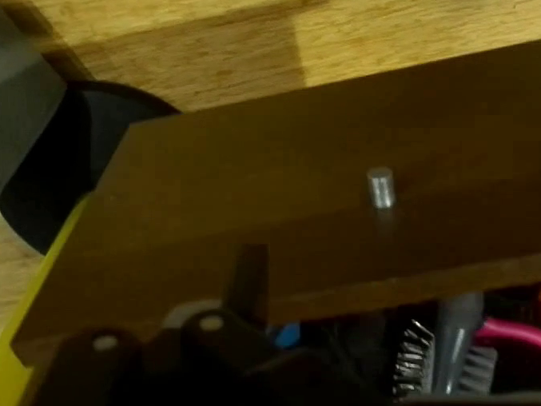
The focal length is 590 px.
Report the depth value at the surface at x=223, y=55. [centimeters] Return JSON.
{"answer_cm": 82.3}
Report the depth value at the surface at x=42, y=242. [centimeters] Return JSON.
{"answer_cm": 97.1}
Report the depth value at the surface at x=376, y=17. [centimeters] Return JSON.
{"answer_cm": 78.5}
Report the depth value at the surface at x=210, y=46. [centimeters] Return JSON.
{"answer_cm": 81.8}
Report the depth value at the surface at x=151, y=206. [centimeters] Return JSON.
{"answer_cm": 33.8}
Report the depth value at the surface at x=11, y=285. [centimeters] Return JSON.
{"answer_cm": 109.4}
